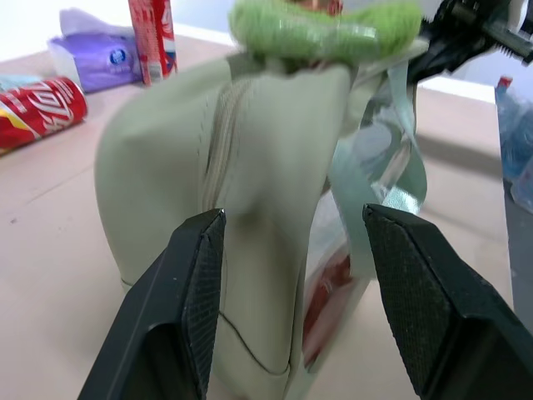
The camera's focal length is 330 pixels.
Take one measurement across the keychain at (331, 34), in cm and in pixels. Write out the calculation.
Actual span ~ 8.5 cm
Endpoints: (231, 34), (418, 34)
Apparent span = 418 - 231 = 187 px
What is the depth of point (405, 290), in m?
0.075
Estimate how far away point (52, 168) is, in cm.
32.2
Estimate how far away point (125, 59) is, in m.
0.461
